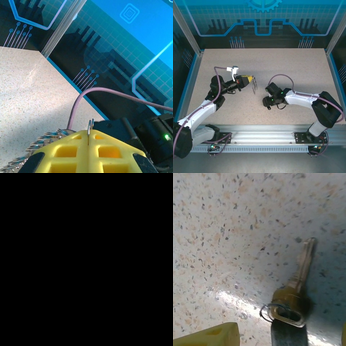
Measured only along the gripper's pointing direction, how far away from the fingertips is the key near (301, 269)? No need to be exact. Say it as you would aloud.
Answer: three centimetres
